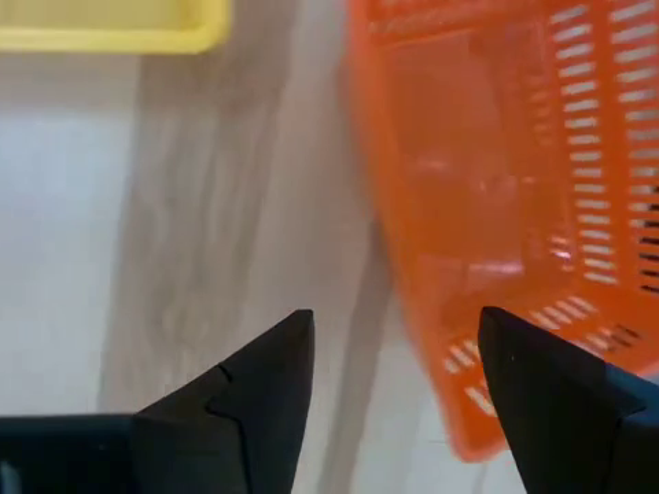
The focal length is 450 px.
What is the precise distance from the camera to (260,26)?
0.157 metres

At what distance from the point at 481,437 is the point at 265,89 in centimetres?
14.9

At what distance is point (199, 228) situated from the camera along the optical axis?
16.5cm

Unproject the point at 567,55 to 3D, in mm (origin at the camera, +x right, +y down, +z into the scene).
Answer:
(98, -79, 177)

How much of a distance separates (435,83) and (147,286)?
13.5cm

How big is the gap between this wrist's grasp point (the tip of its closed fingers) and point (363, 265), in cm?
7.5

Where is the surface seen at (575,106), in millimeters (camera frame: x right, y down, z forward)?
(104, -59, 181)

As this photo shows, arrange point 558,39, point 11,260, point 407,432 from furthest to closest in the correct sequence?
1. point 407,432
2. point 558,39
3. point 11,260

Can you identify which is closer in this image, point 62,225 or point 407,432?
point 62,225

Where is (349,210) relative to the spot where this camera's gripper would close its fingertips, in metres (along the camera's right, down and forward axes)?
(-0.008, -0.034, 0.069)

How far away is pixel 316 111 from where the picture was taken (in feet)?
0.549

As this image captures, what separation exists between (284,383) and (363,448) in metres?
0.140

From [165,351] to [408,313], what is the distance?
3.89 inches

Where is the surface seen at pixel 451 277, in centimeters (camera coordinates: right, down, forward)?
(5.3, 1.4, 19.2)

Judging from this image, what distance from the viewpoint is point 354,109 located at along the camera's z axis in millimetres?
170

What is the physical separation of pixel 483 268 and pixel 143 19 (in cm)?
16.1

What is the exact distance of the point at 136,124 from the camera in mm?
154

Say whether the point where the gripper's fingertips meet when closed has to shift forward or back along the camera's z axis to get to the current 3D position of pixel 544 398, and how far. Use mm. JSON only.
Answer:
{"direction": "back", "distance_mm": 34}

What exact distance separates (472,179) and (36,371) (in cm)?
18.1

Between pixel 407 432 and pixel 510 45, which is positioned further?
pixel 407 432

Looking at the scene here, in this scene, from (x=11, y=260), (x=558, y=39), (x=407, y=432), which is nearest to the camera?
(x=11, y=260)

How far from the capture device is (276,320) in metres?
0.178

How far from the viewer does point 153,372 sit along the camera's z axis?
0.559 ft

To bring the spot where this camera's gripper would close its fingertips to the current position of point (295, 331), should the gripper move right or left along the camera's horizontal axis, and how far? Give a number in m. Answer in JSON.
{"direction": "left", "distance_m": 0.023}

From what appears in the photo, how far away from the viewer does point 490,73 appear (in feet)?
0.590

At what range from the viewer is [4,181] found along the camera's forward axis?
5.82 inches
